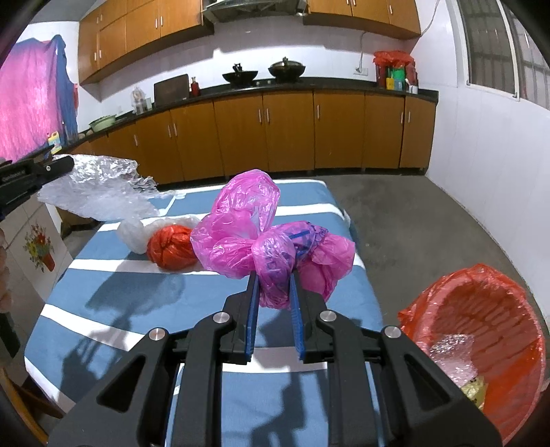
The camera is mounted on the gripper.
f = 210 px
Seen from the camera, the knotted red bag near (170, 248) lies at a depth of 0.267 meters.
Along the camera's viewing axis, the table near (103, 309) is 0.214 meters out.
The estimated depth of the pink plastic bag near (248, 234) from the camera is 0.137 meters.
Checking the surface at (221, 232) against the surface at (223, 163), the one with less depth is the surface at (221, 232).
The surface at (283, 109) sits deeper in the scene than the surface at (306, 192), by 0.976 meters.
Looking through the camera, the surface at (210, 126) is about 1.484 meters away.
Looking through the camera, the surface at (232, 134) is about 1.530 meters away.
